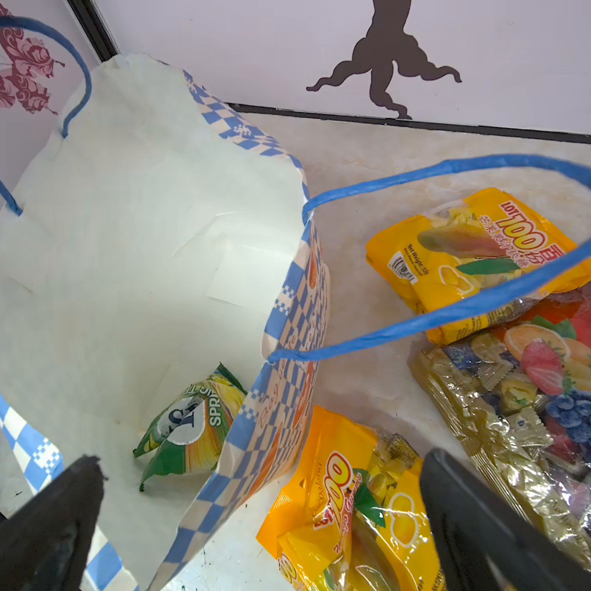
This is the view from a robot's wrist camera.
(1) How much space is there between your fingertips and the green packet seen at 186,434? Round it. Say it as you would aloud.
Solution: Twenty-one centimetres.
(2) How much space is there between your fingertips and the yellow-orange packet seen at 344,532? Round it. Say it as you would aloud.
Solution: Twenty-one centimetres.
